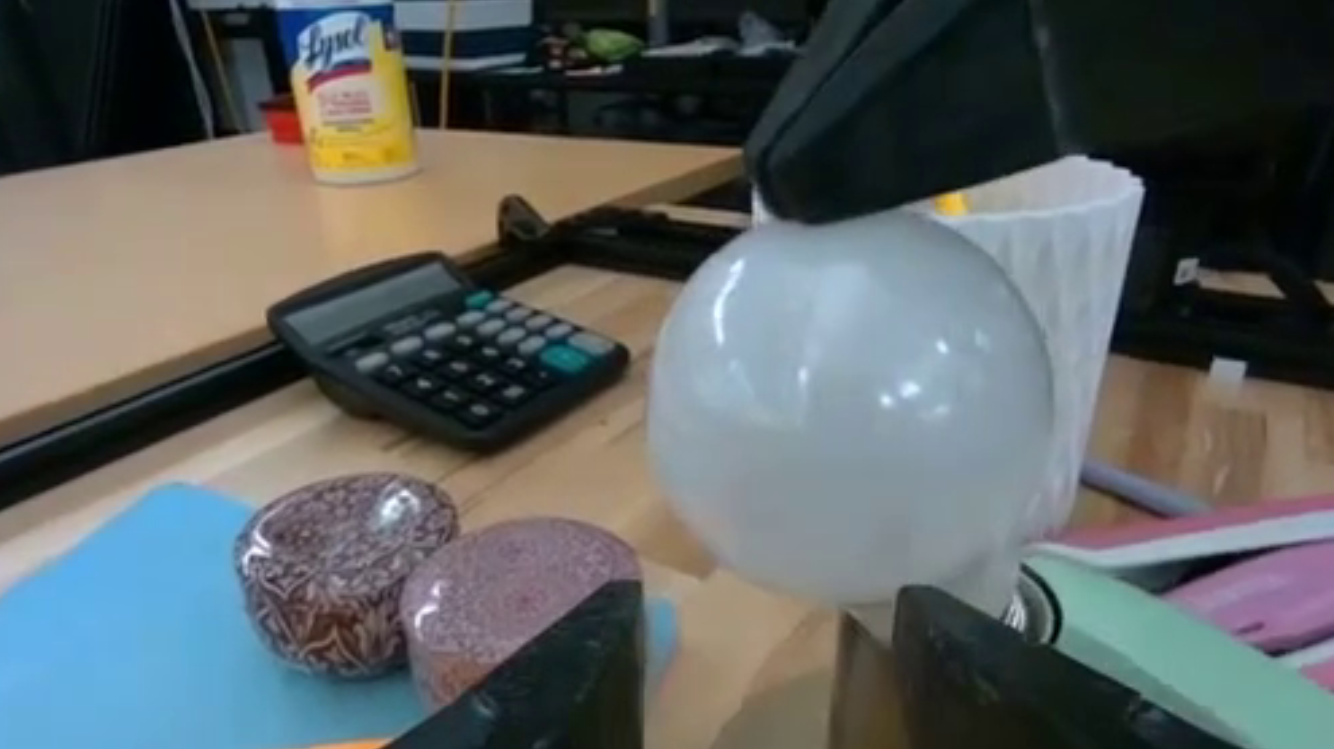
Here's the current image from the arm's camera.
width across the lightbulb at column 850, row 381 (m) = 0.05
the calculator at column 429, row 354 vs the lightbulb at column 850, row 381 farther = calculator
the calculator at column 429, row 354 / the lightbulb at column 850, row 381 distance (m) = 0.35
